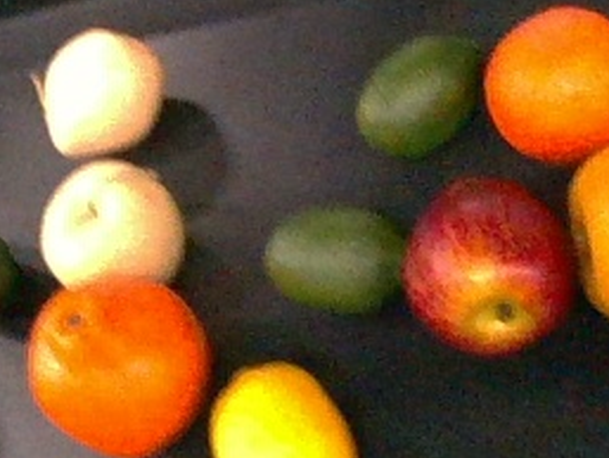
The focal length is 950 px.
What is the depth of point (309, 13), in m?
0.673
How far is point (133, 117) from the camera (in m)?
0.620
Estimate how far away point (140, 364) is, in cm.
48.1
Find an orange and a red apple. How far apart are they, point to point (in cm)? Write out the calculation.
Orange: at (567, 70), depth ≈ 48.1 cm
Red apple: at (489, 269), depth ≈ 44.0 cm
Gap across the image ≈ 11.1 cm
Depth gap = 48.1 - 44.0 = 4.1 cm
Straight-line distance = √(gap across the image² + depth gap²) = √(11.1² + 4.1²) = 11.8 cm
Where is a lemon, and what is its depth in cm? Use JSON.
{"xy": [283, 442], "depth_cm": 44.4}
